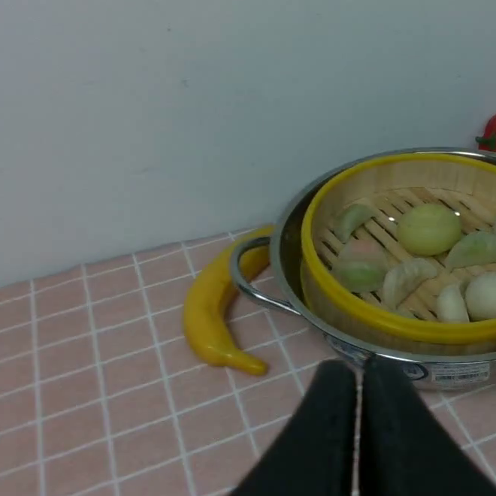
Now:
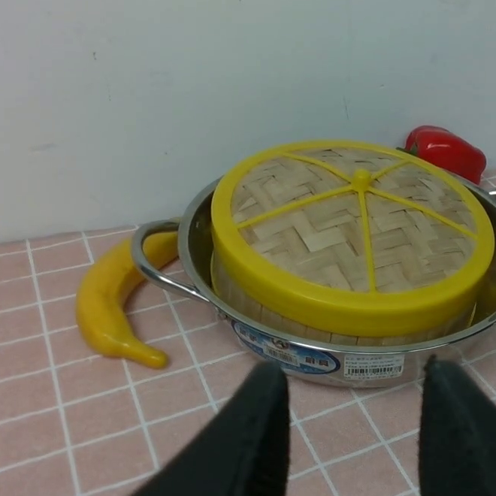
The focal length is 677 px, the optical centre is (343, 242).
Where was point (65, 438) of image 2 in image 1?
[180, 446]
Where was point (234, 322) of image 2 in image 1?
[325, 335]
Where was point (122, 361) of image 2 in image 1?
[226, 370]
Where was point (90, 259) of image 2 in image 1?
[191, 270]
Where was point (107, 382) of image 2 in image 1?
[213, 390]
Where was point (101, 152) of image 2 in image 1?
[191, 169]
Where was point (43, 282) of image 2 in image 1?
[151, 294]
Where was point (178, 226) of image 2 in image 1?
[269, 242]
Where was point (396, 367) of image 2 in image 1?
[482, 373]
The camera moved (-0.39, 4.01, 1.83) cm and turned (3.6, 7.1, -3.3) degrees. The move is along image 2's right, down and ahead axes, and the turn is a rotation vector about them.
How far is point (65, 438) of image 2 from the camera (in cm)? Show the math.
Same point in image 1: (180, 446)
Lens distortion: small
Without the rotation = (180, 446) rotated by (-3.6, -7.1, 3.3) degrees = (70, 490)
Disparity in y = 490 - 438 = 52 px
Pixels from centre = 490 - 242 = 248 px
Depth = (focal length * move down - pixels from centre * move ahead) / disparity = (677 * 4.01 - 248 * 1.83) / 52 = (2714.77 - 453.84) / 52 = 2260.93 / 52 = 43.5 cm
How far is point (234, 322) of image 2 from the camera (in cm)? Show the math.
Same point in image 1: (325, 335)
Lens distortion: small
Without the rotation = (325, 335) rotated by (-3.6, -7.1, 3.3) degrees = (233, 376)
Disparity in y = 376 - 322 = 54 px
Pixels from centre = 376 - 242 = 134 px
Depth = (focal length * move down - pixels from centre * move ahead) / disparity = (677 * 4.01 - 134 * 1.83) / 54 = (2714.77 - 245.22) / 54 = 2469.55 / 54 = 45.7 cm
